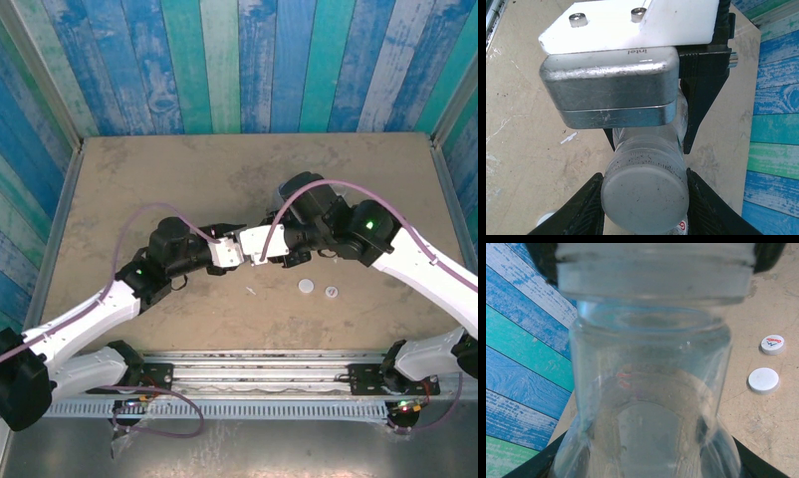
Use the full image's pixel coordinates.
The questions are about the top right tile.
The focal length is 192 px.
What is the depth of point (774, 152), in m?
0.576
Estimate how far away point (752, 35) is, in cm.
67.8
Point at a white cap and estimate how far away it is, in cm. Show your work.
Pixel: (645, 198)
Endpoints: (601, 199), (688, 199)
Size in the image = 688 - 601 = 87 px
Actual size ≈ 3.7 cm
Distance = focal length * actual size / size in the image = 192 * 3.7 / 87 = 8.2 cm
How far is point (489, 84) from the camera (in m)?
0.285
